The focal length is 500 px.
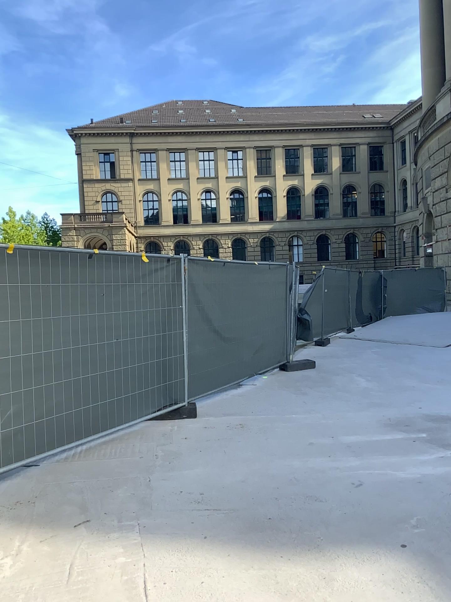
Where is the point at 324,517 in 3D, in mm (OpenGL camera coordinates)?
(677, -1513, -3393)

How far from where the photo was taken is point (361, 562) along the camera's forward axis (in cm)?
286

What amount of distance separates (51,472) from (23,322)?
4.37 feet

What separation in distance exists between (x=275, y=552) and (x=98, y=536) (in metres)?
1.12

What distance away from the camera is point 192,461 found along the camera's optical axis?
448 cm

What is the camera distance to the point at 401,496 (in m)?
3.71

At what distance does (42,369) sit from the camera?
15.1 ft

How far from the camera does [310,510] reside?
3.50m

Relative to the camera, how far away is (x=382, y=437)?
4.97 meters

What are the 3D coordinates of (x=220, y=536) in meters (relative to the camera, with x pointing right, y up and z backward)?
(-0.02, -1.53, -3.17)

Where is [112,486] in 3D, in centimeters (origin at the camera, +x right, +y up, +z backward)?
(-88, -152, -394)

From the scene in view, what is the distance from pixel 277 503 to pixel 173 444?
1.57 meters

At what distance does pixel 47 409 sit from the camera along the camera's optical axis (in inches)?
180

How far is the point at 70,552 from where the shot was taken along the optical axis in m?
2.99

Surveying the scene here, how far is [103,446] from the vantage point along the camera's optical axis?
15.9ft
